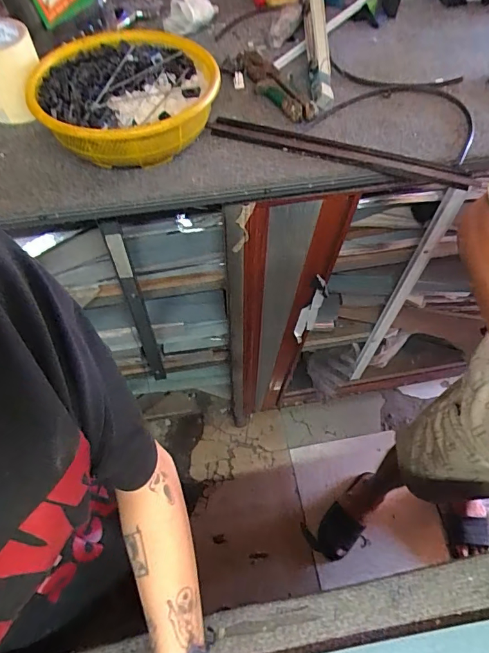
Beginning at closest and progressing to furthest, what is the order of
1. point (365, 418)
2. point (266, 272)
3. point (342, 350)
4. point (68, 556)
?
point (68, 556) < point (266, 272) < point (342, 350) < point (365, 418)

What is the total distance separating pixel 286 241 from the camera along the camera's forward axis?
73.7 centimetres

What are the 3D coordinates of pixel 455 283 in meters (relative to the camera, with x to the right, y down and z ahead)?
(0.492, -0.101, 0.995)

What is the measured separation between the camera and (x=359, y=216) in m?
0.749

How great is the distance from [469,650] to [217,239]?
23.53 inches

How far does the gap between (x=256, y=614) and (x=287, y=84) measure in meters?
0.683

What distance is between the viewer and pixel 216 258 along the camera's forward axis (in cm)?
75.4

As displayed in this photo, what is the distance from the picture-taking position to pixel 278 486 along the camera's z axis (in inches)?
56.68

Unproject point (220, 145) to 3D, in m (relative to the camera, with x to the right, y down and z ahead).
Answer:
(-0.034, -0.255, 0.602)

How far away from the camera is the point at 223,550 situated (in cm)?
134.4

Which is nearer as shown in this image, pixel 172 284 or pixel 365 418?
pixel 172 284

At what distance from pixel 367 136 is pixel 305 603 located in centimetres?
61.1

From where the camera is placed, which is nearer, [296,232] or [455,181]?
[455,181]

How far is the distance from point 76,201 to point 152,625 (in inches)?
18.08

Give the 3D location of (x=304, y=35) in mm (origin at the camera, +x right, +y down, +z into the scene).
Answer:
(108, -522, 765)

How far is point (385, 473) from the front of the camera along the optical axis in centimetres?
119.7

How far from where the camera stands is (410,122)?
2.110ft

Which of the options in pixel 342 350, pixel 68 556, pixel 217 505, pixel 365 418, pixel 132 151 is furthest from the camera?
pixel 365 418

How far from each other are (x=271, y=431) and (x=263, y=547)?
37.7 centimetres

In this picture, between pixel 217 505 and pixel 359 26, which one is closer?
pixel 359 26

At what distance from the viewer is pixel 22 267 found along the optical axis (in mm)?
237

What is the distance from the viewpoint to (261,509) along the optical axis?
1.409m

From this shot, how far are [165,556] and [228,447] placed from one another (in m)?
1.193
